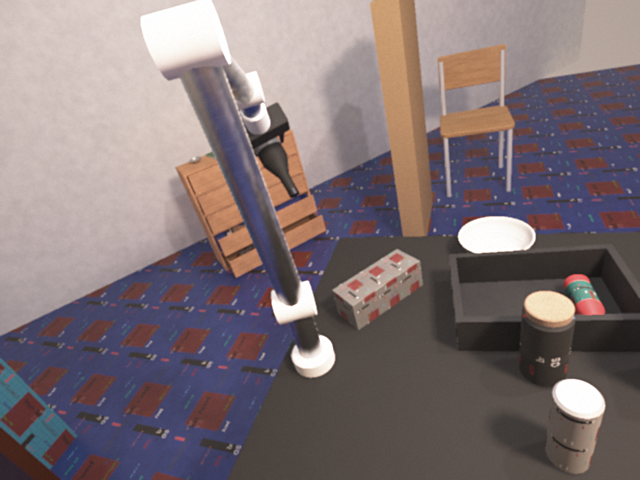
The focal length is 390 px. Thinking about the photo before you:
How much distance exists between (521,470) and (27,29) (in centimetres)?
286.1

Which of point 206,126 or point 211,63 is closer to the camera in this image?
point 211,63

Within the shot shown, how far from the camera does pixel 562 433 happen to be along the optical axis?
486 millimetres

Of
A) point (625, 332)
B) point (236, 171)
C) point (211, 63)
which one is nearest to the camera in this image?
point (211, 63)

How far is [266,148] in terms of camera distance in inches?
42.00

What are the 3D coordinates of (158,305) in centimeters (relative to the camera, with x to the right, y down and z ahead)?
(-102.1, 41.4, 247.0)

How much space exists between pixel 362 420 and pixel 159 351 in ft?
5.760

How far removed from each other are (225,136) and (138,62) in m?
2.451

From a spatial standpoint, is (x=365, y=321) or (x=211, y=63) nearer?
(x=211, y=63)

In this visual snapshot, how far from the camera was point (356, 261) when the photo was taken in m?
1.027

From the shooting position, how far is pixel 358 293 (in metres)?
0.813

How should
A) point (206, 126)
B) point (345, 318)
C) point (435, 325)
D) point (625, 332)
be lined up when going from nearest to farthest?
point (206, 126) < point (625, 332) < point (435, 325) < point (345, 318)

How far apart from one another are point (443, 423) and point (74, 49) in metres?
2.694

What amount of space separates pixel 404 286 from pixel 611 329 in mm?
367

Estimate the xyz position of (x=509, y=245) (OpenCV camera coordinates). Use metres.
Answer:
(0.451, 0.013, 0.930)

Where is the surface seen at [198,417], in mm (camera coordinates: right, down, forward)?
(-527, 770, 1695)

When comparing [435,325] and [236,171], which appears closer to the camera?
[236,171]

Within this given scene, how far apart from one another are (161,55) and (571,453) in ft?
2.172

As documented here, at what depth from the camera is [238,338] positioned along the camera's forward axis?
2.049 meters

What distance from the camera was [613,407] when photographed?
0.579 metres

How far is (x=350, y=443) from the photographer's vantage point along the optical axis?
0.625m

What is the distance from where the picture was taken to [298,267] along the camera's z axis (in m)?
2.460

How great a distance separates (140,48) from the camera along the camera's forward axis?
242.3 cm
